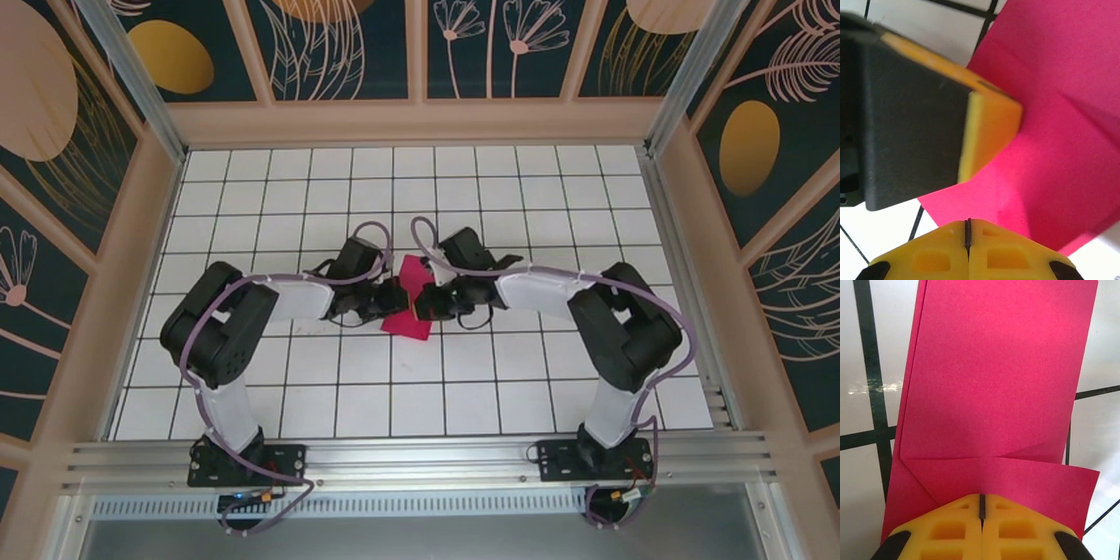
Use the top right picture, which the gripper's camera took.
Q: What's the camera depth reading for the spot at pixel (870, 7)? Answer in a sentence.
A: The z-distance from the camera to the spot at pixel (870, 7) is 0.168 m.
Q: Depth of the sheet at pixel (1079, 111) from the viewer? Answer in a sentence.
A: Along the camera's viewing axis, the sheet at pixel (1079, 111) is 0.103 m out.
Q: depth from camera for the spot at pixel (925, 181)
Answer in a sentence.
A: In camera coordinates, the spot at pixel (925, 181) has a depth of 0.090 m.
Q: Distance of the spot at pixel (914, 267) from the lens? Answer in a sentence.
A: The spot at pixel (914, 267) is at a depth of 0.062 m.
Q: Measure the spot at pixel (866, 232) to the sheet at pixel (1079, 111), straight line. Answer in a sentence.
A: The direct distance between the spot at pixel (866, 232) and the sheet at pixel (1079, 111) works out to 0.182 m.
